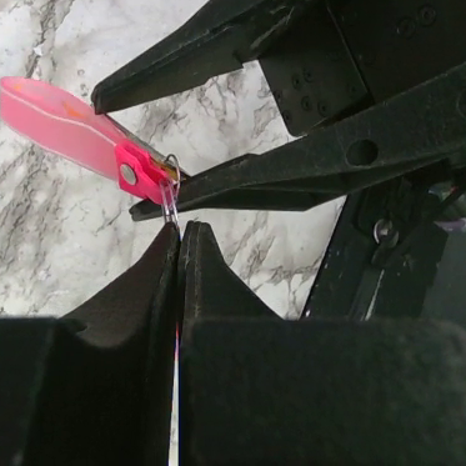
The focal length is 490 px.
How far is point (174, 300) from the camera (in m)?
0.092
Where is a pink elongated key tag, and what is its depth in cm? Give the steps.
Position in the image: (69, 131)
Edge pixels: (75, 162), (100, 115)
Apparent span = √((100 - 75)² + (162 - 115)²) = 53 px
Real span ≈ 1.9 cm
Distance from the camera = focal length · real span / apparent span = 490 · 1.9 / 53 = 17.6 cm
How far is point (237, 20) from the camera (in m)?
0.159
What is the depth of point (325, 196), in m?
0.198
